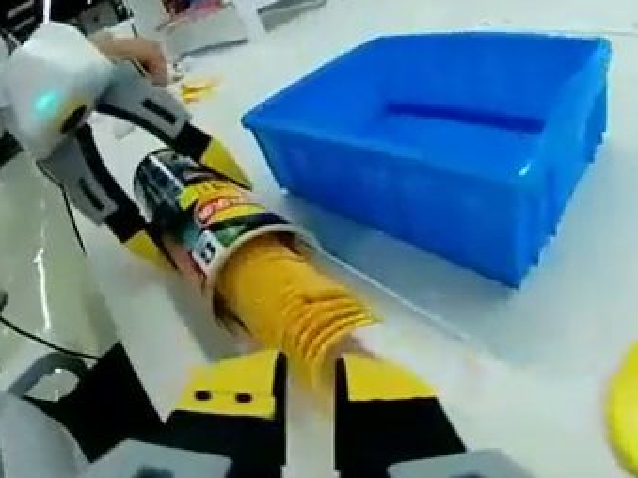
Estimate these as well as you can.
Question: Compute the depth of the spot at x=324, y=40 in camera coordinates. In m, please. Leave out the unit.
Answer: 0.722

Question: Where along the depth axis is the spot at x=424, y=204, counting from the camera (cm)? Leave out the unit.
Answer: 18.9

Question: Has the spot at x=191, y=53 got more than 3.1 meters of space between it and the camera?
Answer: No

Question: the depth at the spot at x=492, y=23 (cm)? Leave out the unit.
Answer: 48.6

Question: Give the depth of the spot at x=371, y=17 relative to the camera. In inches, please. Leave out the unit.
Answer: 30.1

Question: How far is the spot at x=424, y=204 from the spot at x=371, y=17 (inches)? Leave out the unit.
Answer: 29.2

